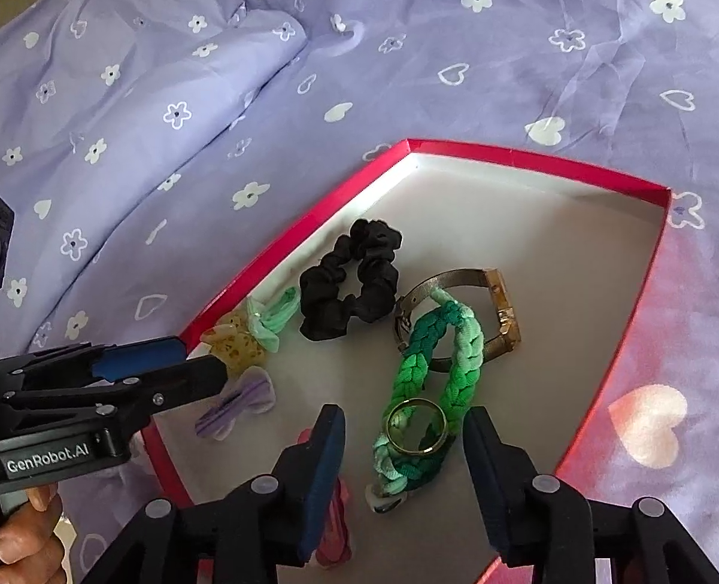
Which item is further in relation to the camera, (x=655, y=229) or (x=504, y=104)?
(x=504, y=104)

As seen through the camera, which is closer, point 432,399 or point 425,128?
point 432,399

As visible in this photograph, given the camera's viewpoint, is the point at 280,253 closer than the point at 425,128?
Yes

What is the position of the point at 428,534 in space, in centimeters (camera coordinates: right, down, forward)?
(2.4, 8.9, 11.3)

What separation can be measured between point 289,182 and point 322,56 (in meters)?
0.329

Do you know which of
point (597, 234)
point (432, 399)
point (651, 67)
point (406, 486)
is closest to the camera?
point (406, 486)

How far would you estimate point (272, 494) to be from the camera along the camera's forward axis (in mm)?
72

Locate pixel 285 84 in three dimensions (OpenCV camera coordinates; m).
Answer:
(-0.131, -0.348, 0.543)

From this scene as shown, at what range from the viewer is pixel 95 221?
0.438 meters

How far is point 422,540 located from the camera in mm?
112

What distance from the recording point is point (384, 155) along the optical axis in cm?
28.4

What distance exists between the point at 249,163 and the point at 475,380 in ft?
1.271

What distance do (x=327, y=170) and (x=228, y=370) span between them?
214 mm

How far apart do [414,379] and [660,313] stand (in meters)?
0.127

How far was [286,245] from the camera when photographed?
10.02 inches

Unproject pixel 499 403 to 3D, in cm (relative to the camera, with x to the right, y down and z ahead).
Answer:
(5.9, 4.7, 14.2)

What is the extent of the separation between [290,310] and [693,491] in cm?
21.6

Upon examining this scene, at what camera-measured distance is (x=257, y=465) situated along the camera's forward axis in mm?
164

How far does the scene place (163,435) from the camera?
0.637 ft

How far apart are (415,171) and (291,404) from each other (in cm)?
21.1

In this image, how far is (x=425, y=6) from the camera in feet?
1.313

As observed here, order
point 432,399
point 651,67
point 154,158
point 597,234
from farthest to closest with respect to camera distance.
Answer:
point 154,158
point 651,67
point 597,234
point 432,399

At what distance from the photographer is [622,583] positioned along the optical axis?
0.145 ft
